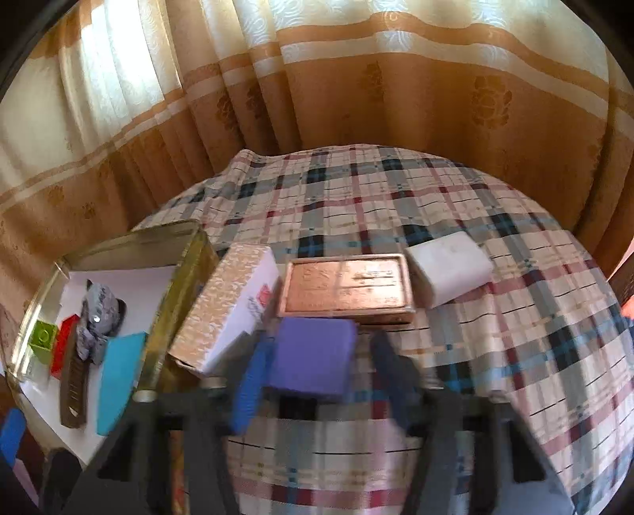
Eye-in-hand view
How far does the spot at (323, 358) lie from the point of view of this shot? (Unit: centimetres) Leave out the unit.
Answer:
10.7
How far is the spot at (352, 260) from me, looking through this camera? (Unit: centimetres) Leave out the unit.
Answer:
14.4
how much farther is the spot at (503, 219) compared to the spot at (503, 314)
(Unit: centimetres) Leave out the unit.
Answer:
4.1
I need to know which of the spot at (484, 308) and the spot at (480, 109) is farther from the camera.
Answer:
spot at (480, 109)
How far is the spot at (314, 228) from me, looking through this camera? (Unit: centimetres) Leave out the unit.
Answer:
19.6
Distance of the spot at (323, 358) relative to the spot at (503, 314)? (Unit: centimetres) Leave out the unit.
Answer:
11.0
